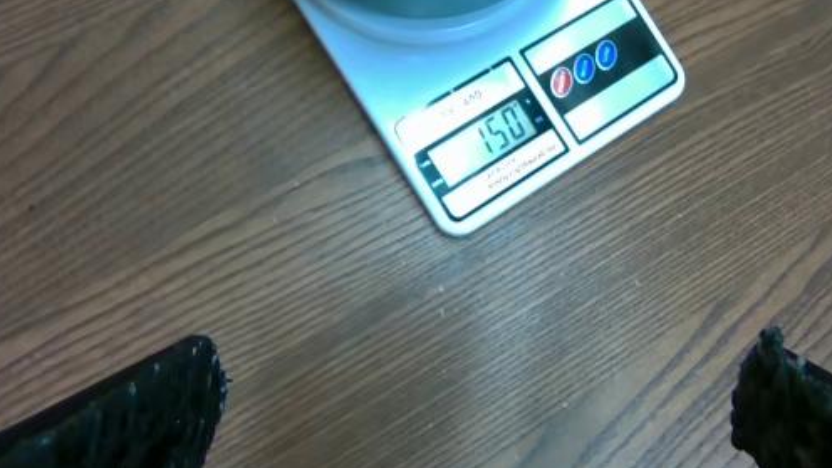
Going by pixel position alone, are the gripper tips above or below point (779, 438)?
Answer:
above
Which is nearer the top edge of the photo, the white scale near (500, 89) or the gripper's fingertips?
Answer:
the white scale near (500, 89)
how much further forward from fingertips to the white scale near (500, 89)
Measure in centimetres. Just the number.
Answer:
18.8
